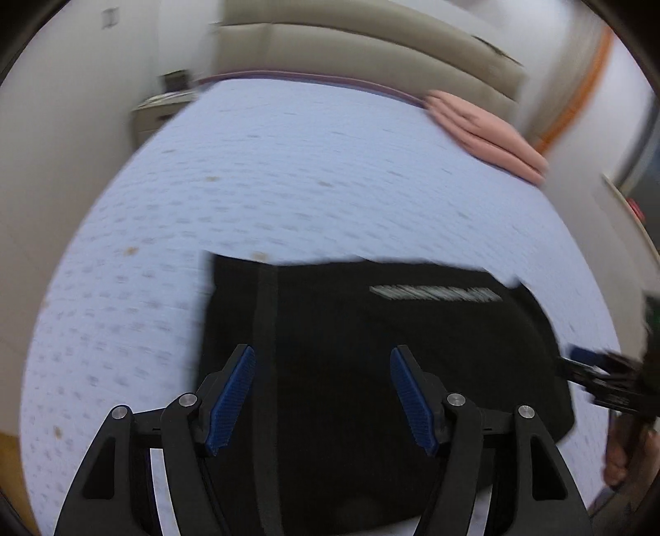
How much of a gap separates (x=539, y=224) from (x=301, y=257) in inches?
36.50

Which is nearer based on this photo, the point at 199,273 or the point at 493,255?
the point at 199,273

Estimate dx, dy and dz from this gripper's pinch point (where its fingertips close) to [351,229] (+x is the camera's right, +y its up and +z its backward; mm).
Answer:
(48, 127, -317)

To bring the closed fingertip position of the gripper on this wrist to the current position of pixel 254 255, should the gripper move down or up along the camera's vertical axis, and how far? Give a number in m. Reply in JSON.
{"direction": "up", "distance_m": 0.074}

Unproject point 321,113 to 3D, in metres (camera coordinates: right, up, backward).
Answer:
(-0.013, 0.590, -0.751)

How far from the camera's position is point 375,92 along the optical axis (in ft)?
3.50

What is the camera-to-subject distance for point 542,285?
0.50 meters

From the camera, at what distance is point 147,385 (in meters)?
0.25

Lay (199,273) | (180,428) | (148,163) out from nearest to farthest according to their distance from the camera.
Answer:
(180,428)
(199,273)
(148,163)

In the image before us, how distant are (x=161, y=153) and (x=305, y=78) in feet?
3.03

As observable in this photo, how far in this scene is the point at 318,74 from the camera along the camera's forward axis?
1.00 m

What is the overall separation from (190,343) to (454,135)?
121.4 centimetres

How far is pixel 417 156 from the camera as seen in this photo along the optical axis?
0.69 meters

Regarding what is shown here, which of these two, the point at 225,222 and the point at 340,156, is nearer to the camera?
the point at 225,222

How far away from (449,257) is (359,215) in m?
0.20

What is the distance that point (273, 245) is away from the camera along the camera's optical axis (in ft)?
1.31

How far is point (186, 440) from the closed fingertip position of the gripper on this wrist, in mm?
87

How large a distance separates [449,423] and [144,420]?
0.10 meters

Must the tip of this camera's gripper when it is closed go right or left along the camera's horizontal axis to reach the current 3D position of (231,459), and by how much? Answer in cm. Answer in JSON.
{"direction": "left", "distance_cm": 8.5}

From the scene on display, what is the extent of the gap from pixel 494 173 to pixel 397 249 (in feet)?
2.58

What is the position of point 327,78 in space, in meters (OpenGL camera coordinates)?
(0.014, 1.051, -1.007)

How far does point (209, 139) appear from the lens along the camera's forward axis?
0.56 m

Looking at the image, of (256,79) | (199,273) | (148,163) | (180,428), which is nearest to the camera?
(180,428)

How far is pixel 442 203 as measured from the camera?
0.57 metres

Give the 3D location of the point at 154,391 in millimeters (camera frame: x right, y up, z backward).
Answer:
(-215, -139, -245)

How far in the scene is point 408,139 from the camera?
0.76 m

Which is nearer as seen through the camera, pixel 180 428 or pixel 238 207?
pixel 180 428
